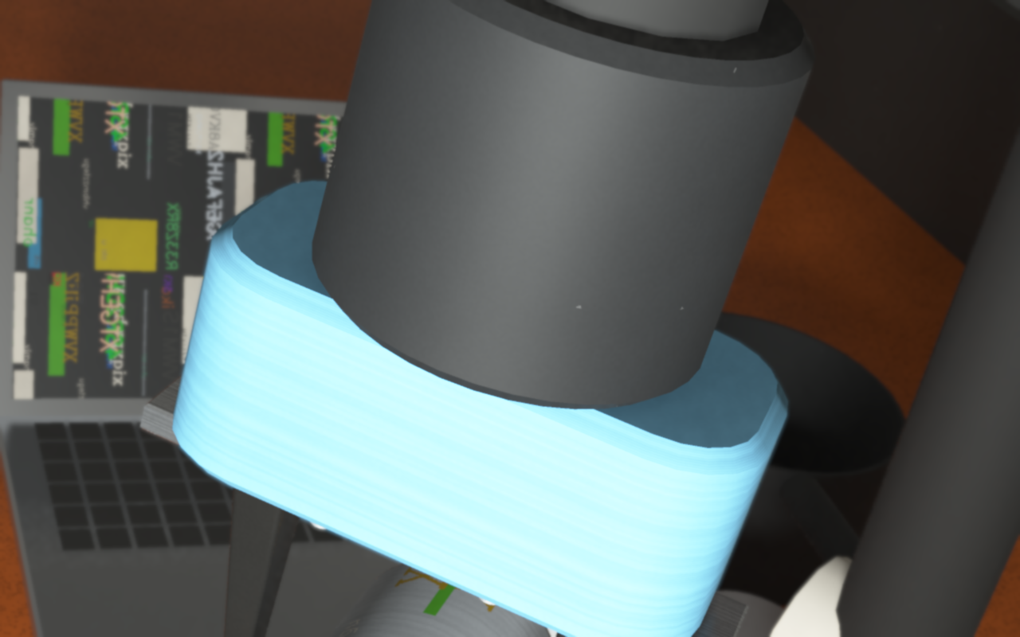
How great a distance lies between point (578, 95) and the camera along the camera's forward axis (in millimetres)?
270

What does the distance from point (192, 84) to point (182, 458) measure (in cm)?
53.0

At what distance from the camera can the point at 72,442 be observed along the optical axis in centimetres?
100.6

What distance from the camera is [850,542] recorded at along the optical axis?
922mm

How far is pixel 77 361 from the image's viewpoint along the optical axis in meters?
1.026

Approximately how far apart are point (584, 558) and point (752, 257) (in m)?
1.141

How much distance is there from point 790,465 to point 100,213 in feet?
1.504

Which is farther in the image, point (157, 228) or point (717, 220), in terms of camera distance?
point (157, 228)

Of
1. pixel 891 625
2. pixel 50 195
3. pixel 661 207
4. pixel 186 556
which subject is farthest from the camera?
pixel 50 195

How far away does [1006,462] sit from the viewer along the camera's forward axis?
0.629 meters

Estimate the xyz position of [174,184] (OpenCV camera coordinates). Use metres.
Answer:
(-0.192, -0.077, 1.045)

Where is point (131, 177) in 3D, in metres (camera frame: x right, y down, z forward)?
(-0.214, -0.080, 1.035)

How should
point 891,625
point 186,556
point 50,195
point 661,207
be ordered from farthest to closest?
point 50,195 > point 186,556 > point 891,625 > point 661,207

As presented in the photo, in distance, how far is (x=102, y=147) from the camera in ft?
3.372

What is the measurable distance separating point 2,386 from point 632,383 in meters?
0.772

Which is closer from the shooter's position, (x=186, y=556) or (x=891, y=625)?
(x=891, y=625)

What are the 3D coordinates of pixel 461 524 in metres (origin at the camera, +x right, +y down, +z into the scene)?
(-0.008, 0.036, 0.317)

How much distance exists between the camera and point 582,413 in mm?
303

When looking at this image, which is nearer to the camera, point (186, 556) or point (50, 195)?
point (186, 556)

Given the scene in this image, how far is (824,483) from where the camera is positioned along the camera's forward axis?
1001 millimetres

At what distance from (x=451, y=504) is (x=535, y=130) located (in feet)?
0.245

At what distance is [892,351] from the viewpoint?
1353 millimetres

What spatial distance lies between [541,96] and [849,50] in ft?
4.652
